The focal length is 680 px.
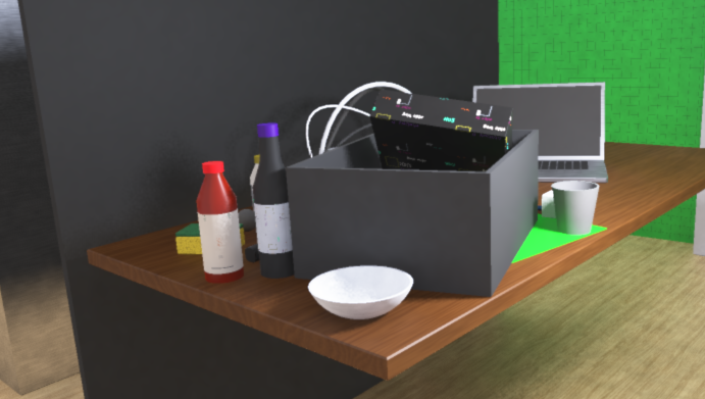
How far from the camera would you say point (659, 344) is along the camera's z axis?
2160 millimetres

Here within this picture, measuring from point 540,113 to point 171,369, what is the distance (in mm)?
1128

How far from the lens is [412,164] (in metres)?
1.185

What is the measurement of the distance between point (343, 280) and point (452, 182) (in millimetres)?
204

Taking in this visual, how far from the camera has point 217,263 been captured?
1.022 m

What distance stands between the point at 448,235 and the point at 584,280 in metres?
2.037

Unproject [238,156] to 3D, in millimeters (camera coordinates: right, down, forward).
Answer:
(-261, -98, 1562)

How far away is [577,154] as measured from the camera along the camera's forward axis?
175.8 centimetres

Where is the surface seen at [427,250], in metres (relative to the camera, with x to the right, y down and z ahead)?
(0.104, 0.070, 0.929)

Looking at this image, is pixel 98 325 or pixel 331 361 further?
pixel 331 361

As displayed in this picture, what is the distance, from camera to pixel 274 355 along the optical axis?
5.633 ft

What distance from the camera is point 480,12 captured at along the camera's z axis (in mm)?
2183

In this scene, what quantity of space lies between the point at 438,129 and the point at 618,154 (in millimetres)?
987

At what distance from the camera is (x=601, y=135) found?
1.750 meters

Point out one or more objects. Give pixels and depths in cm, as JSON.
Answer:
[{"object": "bowl", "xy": [360, 290], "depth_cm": 93.7}, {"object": "box", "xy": [439, 133], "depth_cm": 108.3}, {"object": "bottle", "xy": [219, 227], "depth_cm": 101.0}, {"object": "ball", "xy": [247, 219], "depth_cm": 128.2}]

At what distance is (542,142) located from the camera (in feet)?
5.879

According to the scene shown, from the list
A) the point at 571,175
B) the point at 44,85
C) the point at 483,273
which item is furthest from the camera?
the point at 571,175

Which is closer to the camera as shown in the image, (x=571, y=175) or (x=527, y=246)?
(x=527, y=246)
